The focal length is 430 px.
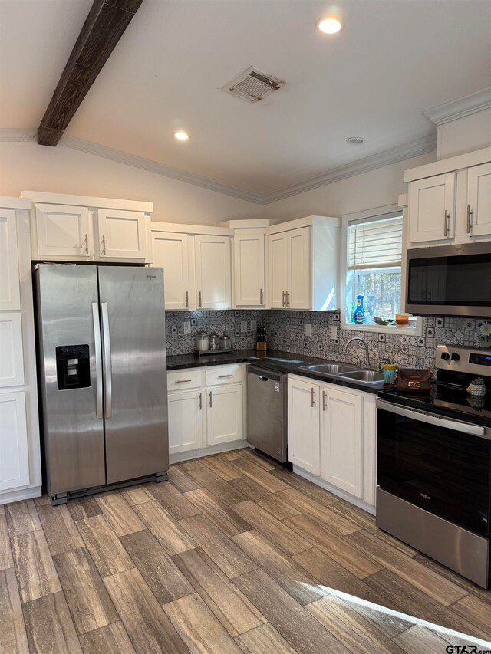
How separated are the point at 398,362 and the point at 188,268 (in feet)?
6.79

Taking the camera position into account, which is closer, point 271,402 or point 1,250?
point 1,250

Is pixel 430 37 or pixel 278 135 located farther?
pixel 278 135

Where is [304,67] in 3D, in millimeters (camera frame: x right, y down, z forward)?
(322, -1424, 2381)

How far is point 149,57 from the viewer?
2.45 metres

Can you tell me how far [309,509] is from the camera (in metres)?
3.06

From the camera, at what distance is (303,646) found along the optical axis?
73.5 inches

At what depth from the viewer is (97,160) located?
3.93m

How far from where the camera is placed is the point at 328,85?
254 cm

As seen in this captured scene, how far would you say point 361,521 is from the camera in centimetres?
288

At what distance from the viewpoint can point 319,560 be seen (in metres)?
2.48

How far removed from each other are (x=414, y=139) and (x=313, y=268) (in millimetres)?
1219

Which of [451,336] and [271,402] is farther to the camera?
[271,402]

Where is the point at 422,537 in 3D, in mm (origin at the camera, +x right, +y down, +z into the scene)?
(1006, 1200, 2467)

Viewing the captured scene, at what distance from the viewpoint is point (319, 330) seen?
13.5 ft

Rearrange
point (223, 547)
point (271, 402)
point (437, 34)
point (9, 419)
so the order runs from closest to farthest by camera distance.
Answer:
point (437, 34) → point (223, 547) → point (9, 419) → point (271, 402)

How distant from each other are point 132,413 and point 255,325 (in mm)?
1937

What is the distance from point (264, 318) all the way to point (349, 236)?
1514 millimetres

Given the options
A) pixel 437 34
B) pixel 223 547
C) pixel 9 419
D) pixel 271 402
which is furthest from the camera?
pixel 271 402

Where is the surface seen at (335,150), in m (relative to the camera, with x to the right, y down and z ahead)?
(0.71, -1.40, 3.44)

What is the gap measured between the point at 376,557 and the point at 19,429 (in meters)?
2.59

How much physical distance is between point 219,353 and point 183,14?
2.93 m

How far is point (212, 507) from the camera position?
3.11 metres
